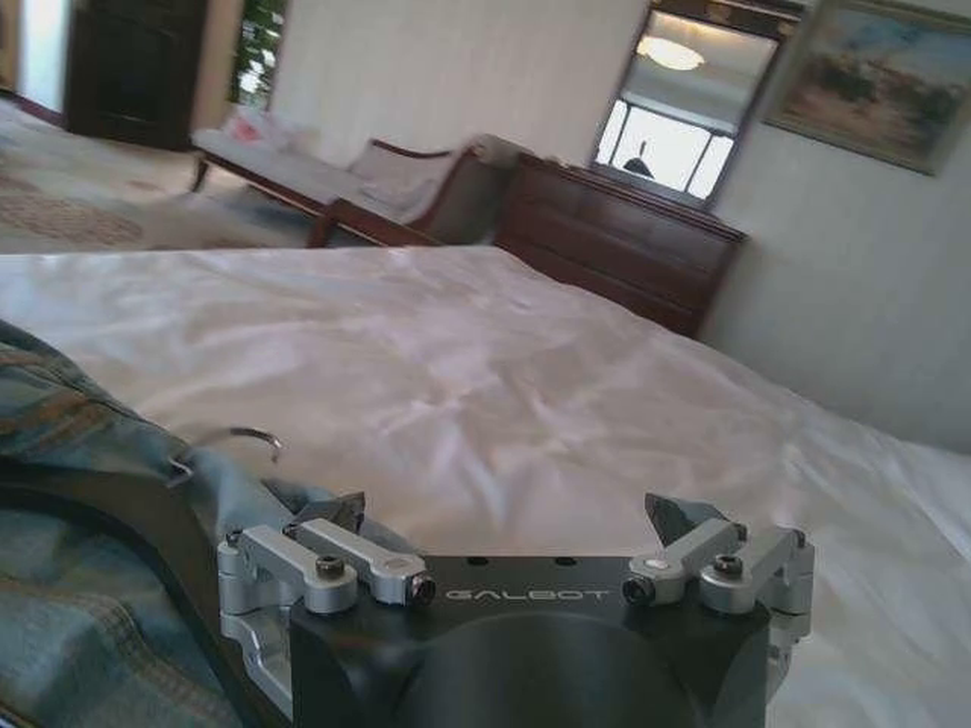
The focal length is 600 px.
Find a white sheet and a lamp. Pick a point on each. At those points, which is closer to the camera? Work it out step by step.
White sheet: at (504, 410), depth ≈ 66.8 cm
Lamp: at (669, 53), depth ≈ 297.7 cm
Comparison: 66.8 < 297.7
Closer: white sheet
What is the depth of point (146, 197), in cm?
318.7
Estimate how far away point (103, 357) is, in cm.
51.4
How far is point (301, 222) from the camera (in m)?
3.808
